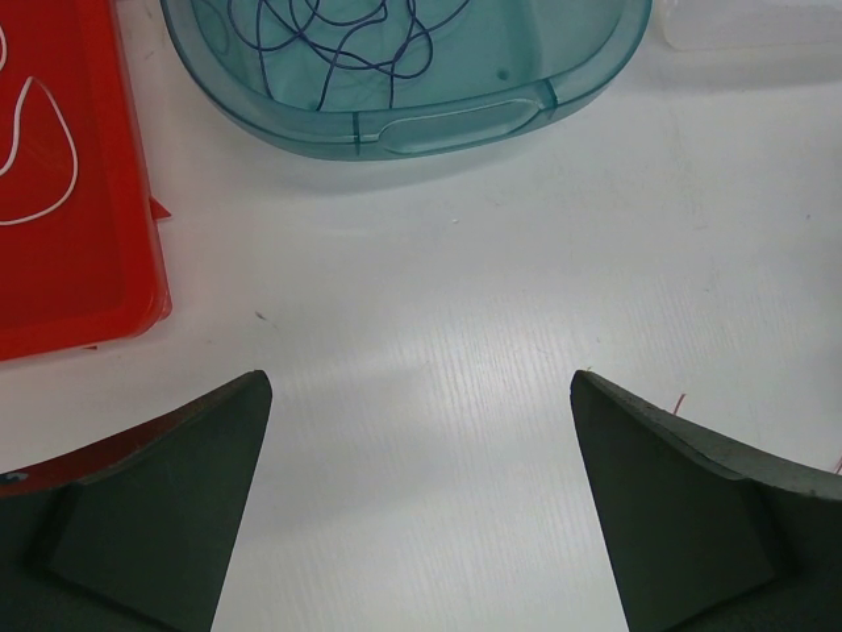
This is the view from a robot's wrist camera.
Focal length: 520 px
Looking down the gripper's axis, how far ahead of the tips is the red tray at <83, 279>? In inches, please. 4.9
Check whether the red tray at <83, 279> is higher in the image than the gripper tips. yes
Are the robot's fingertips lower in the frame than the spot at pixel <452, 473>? no
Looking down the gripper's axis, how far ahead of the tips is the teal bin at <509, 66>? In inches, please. 10.8
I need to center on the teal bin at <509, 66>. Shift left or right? right
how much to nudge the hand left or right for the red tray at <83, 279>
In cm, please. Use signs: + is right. -19.5
